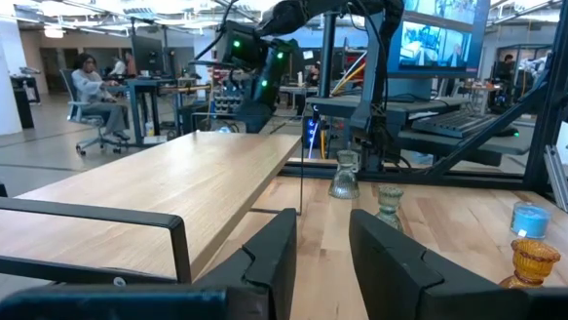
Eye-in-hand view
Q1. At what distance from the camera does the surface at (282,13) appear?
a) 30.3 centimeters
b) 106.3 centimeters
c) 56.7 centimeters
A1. c

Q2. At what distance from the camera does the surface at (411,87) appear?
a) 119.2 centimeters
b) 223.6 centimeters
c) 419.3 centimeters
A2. a

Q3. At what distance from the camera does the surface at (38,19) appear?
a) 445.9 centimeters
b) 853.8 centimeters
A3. a

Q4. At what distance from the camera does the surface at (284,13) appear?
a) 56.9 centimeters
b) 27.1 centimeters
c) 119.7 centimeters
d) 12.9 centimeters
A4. a

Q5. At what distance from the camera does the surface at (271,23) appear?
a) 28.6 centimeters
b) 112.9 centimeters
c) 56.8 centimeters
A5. c

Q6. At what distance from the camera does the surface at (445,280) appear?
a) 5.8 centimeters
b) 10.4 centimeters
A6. a

